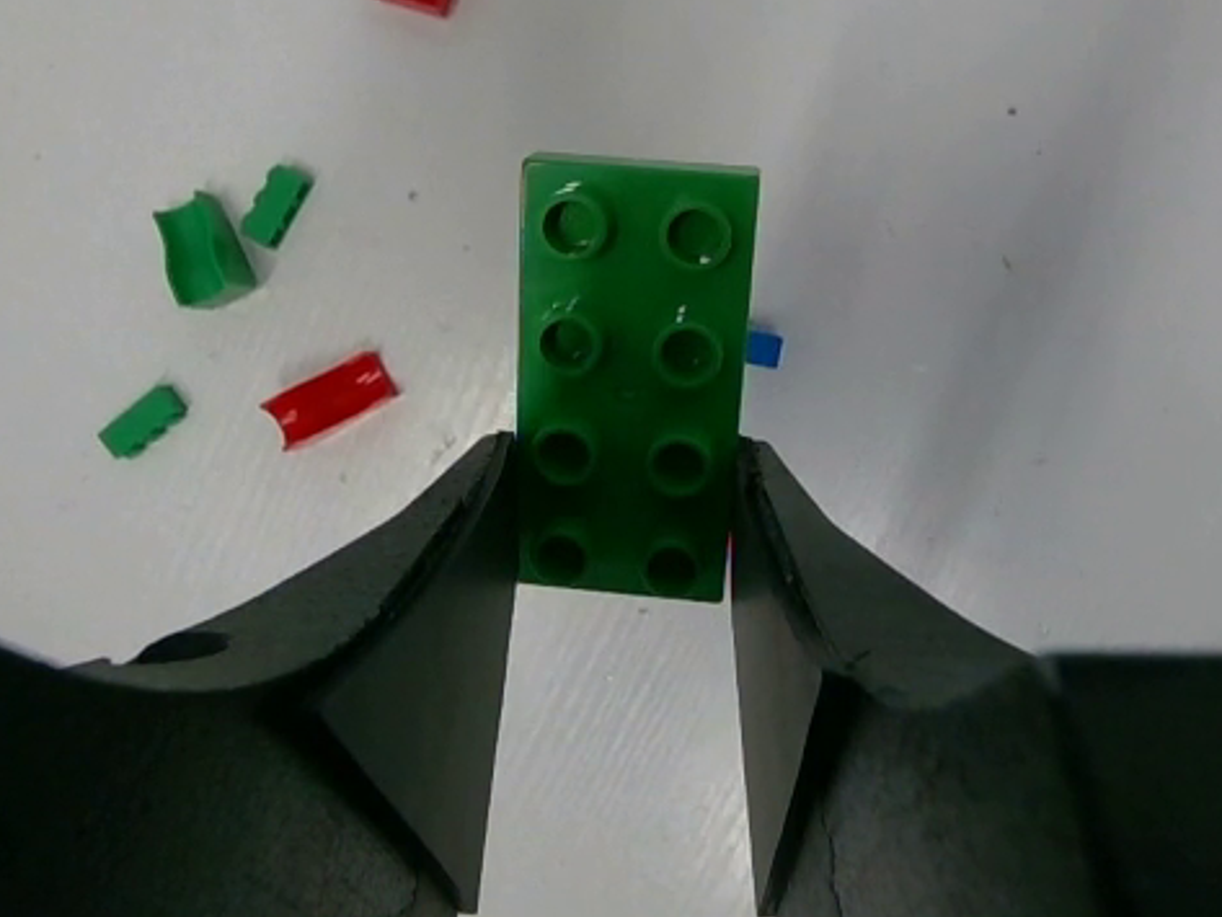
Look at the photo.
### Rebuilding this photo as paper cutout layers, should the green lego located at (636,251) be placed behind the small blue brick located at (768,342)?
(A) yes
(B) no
(B) no

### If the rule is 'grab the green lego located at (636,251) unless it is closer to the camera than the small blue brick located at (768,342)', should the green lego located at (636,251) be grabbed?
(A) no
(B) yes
(A) no

